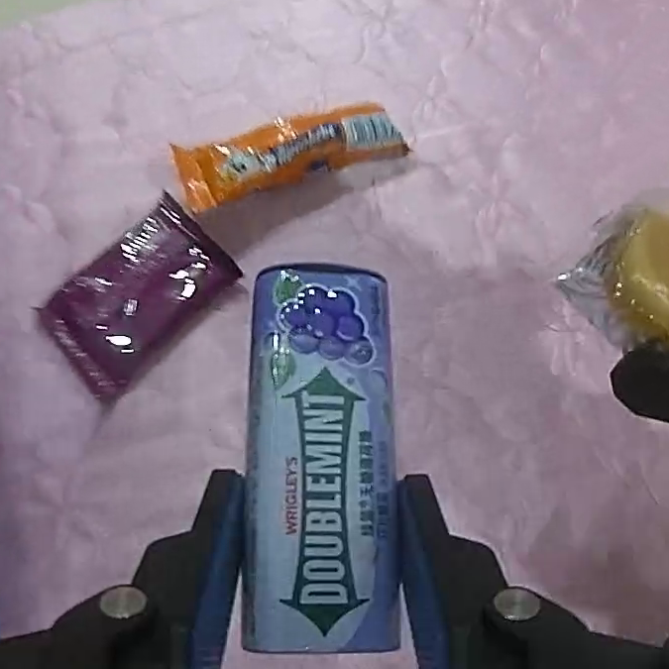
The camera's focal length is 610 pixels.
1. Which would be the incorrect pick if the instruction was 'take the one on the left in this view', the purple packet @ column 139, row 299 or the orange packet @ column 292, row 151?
the orange packet
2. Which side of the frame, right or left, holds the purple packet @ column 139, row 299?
left
